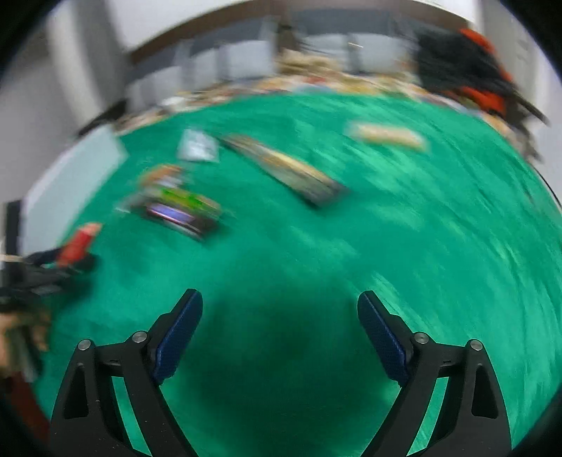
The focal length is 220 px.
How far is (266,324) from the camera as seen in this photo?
0.13 meters

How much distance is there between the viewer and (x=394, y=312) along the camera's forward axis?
0.394 feet

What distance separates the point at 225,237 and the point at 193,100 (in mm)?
1025

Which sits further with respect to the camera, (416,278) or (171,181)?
(171,181)

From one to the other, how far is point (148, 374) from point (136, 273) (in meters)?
0.16

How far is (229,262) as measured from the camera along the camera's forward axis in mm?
167

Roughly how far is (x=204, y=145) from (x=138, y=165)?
17.6 cm

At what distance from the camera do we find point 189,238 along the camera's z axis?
191 mm

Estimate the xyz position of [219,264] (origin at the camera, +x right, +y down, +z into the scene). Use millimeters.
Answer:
(-46, 25, 168)

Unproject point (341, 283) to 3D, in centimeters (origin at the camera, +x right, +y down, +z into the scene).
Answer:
(4.3, 3.4, 14.1)

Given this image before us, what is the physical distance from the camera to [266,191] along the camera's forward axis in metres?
0.21

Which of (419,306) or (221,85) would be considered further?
(221,85)

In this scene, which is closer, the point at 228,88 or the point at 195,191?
the point at 195,191

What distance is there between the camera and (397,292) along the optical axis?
128 mm

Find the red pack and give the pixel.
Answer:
(79, 243)

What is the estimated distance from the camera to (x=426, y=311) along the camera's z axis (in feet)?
0.38

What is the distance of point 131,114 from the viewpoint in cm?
111.4

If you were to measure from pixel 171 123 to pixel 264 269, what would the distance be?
49.8cm
